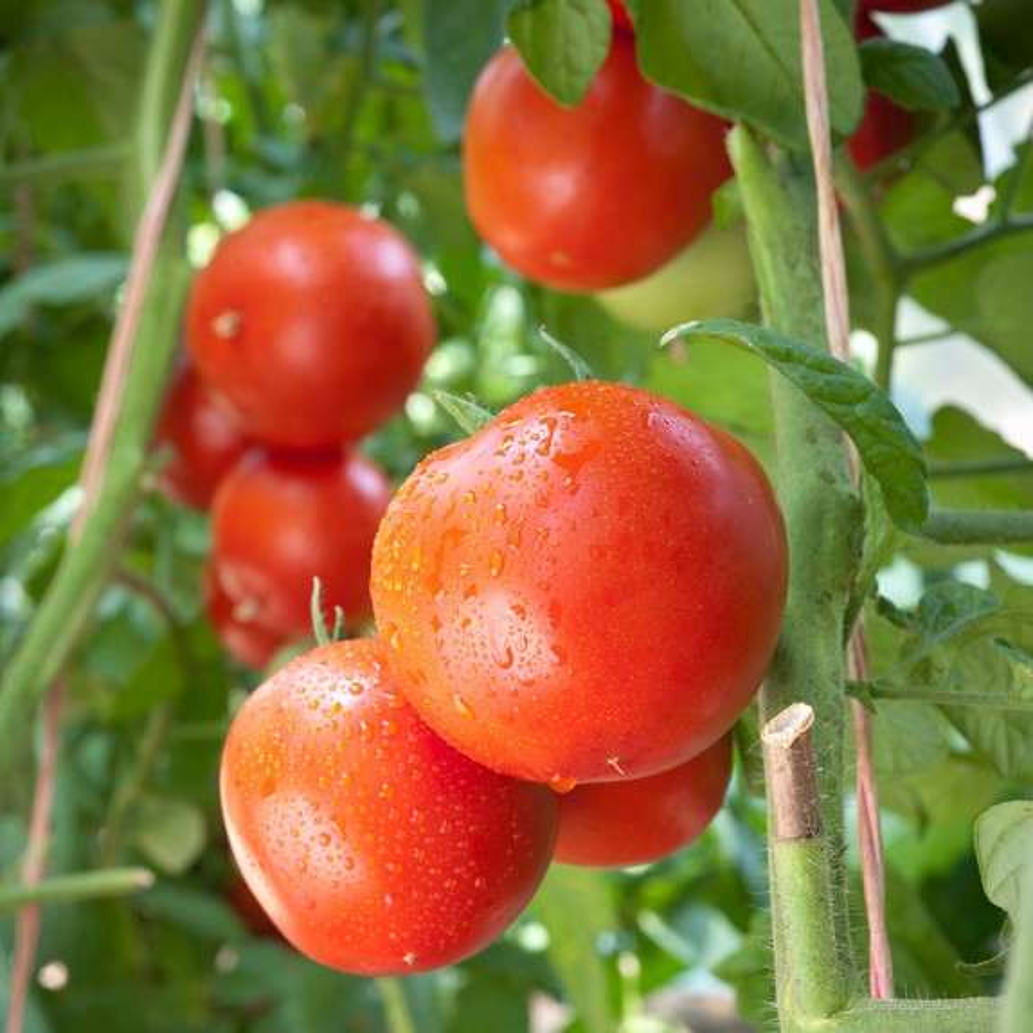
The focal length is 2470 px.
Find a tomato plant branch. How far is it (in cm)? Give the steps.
Position in the image: (808, 544)
Opposite edges: (780, 155), (830, 997)
Apparent size = √((830 − 780)² + (997 − 155)²) = 843 px
Physical size ≈ 16.5 cm
Depth = focal length × physical size / apparent size = 2470 × 16.5 / 843 = 48.3 cm
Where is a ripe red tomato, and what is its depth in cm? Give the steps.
Position in the image: (583, 587)
Opposite edges: (393, 663), (774, 504)
Apparent size = √((774 − 393)² + (663 − 504)²) = 413 px
Physical size ≈ 7.3 cm
Depth = focal length × physical size / apparent size = 2470 × 7.3 / 413 = 43.7 cm
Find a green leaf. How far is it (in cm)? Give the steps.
Position in the image: (839, 407)
Opposite edges: (711, 319), (927, 492)
Apparent size = √((927 − 711)² + (492 − 319)²) = 277 px
Physical size ≈ 4.9 cm
Depth = focal length × physical size / apparent size = 2470 × 4.9 / 277 = 43.7 cm
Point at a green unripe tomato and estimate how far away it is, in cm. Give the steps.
Position in the image: (690, 285)
Opposite edges: (612, 315), (749, 260)
Apparent size = √((749 − 612)² + (315 − 260)²) = 148 px
Physical size ≈ 4.2 cm
Depth = focal length × physical size / apparent size = 2470 × 4.2 / 148 = 70.1 cm
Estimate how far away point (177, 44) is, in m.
0.801
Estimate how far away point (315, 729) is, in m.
0.476
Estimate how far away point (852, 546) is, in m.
0.481
